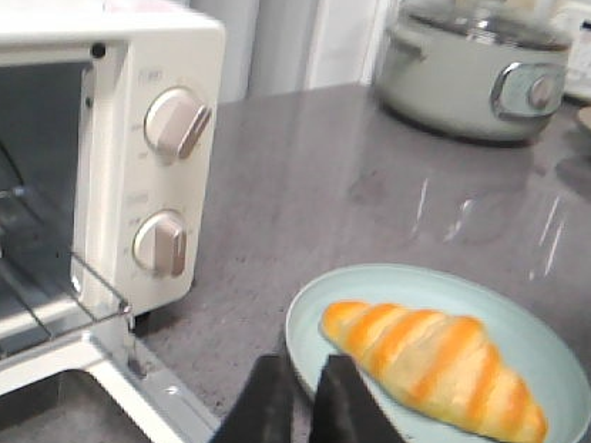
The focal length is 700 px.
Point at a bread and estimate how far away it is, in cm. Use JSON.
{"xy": [437, 362], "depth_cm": 42.8}
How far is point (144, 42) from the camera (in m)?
0.35
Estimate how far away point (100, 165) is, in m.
0.37
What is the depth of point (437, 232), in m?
0.67
